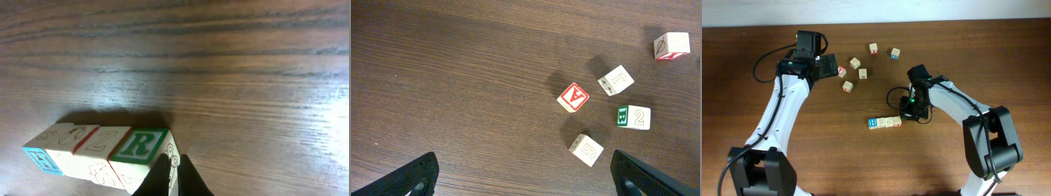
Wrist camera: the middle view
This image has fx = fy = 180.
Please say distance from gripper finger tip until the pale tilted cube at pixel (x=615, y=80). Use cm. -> 21 cm
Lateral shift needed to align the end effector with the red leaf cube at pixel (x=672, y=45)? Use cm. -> right 21 cm
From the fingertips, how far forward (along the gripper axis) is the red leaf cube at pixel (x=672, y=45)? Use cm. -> 19 cm
